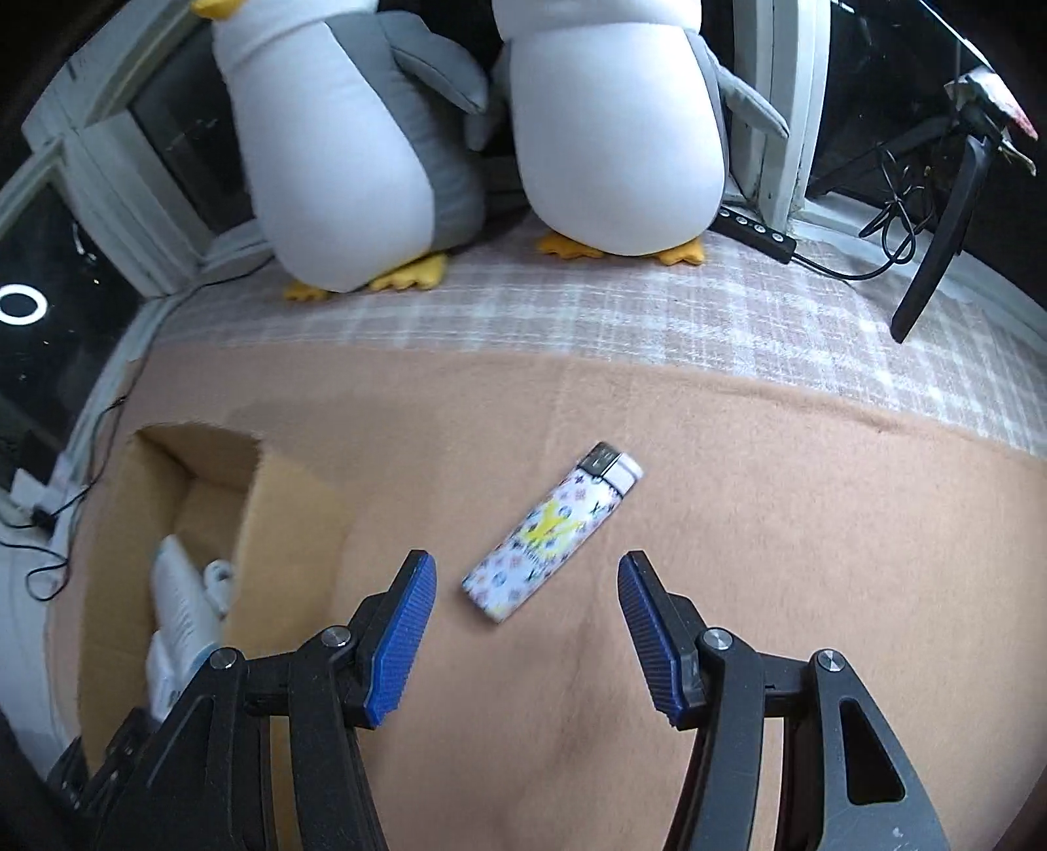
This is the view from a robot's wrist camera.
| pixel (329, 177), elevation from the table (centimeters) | 9.5 |
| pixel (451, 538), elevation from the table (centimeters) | 0.0 |
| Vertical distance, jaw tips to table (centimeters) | 2.9 |
